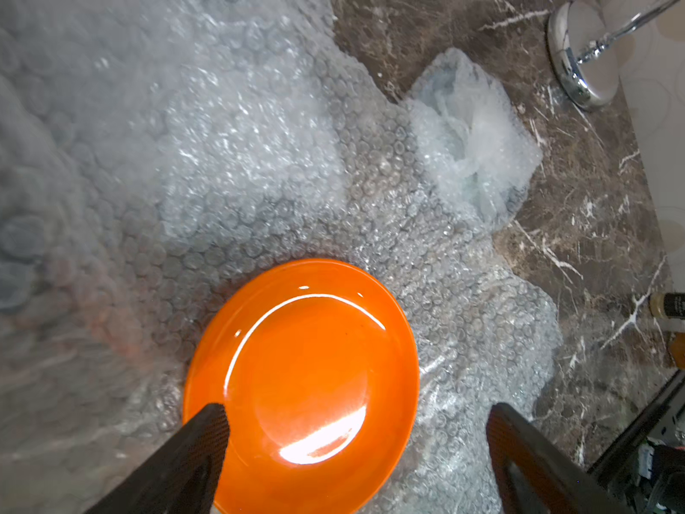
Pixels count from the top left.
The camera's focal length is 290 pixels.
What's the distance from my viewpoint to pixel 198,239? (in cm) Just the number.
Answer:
16.2
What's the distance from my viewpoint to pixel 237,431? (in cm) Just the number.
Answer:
17.2
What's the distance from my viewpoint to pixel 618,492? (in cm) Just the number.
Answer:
31.0
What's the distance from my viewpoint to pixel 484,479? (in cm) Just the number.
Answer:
24.7
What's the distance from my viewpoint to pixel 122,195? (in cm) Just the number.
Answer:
14.9
